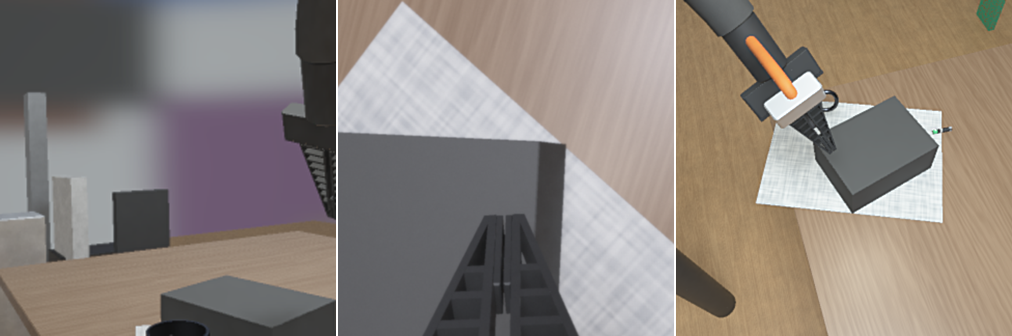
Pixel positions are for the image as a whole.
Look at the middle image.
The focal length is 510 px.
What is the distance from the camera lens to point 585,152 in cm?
38.0

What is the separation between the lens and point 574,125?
0.382 m

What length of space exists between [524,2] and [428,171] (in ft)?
0.525

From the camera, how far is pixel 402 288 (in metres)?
0.327

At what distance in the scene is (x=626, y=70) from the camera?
369mm

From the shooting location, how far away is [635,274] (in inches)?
14.54

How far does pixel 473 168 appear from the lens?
0.311 meters

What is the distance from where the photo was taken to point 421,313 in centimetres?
32.3

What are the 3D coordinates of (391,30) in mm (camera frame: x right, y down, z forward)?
(-93, -112, 422)

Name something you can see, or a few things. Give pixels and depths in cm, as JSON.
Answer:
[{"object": "box", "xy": [382, 230], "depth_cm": 33.0}]

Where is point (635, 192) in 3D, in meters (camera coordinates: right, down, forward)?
(0.096, 0.018, 0.370)

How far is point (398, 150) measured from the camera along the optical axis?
325 mm

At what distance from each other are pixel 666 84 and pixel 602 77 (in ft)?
0.154
